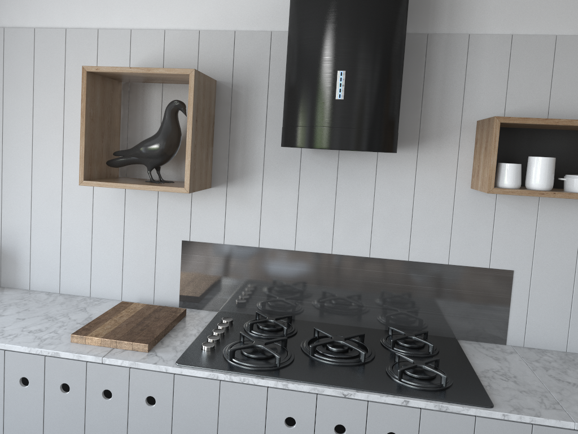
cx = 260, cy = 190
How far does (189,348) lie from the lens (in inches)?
68.5

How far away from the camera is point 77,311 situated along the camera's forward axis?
2077 mm

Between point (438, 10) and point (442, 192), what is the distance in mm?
702

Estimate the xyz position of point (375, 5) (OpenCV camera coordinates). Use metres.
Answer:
(0.36, -0.58, 1.58)

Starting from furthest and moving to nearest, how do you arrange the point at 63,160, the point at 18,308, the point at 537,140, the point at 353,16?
the point at 63,160
the point at 18,308
the point at 537,140
the point at 353,16

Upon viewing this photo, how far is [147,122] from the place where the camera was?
2.16m

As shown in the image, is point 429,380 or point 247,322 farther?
point 247,322

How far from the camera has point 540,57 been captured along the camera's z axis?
6.10 ft

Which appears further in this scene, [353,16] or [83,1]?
[83,1]

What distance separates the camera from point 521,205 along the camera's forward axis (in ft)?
6.26

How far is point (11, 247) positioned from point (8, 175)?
334 mm

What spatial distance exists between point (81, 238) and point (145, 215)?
0.33 m

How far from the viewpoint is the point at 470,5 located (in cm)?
190

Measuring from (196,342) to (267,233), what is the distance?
21.3 inches

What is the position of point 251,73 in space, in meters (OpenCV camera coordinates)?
(-0.04, -0.48, 2.06)

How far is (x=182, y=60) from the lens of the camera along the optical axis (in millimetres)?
2109

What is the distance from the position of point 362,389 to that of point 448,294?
67cm

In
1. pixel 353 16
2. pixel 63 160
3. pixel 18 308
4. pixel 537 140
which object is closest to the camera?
pixel 353 16

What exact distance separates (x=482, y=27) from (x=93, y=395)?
1.92 metres

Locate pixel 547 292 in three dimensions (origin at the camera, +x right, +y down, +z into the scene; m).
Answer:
(1.11, 0.39, 1.92)

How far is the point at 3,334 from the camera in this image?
1.79 meters

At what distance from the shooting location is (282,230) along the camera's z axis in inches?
82.1

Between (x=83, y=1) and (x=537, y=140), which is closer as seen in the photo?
(x=537, y=140)
